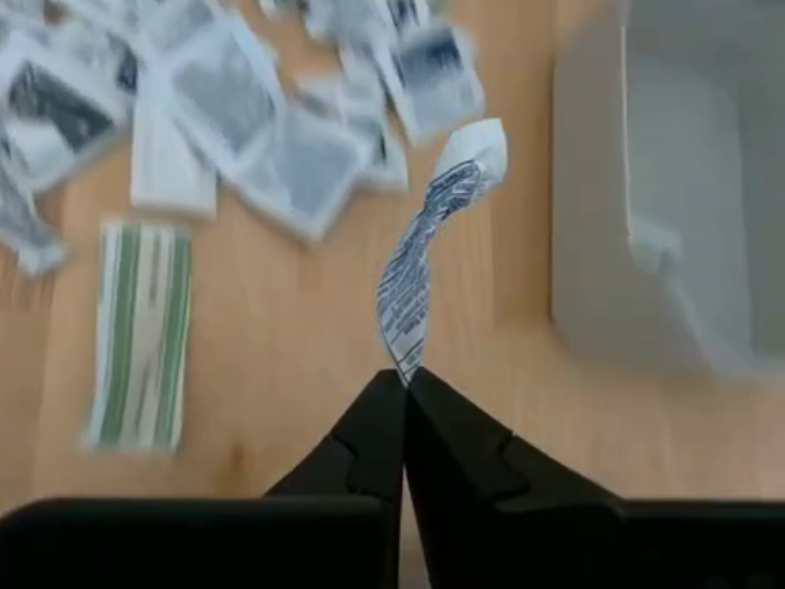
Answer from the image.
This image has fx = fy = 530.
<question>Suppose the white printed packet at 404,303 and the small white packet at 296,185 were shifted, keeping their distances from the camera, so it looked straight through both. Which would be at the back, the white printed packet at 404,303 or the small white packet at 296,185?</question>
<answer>The small white packet.</answer>
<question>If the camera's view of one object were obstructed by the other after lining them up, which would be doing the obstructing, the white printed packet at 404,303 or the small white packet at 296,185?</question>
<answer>The white printed packet.</answer>
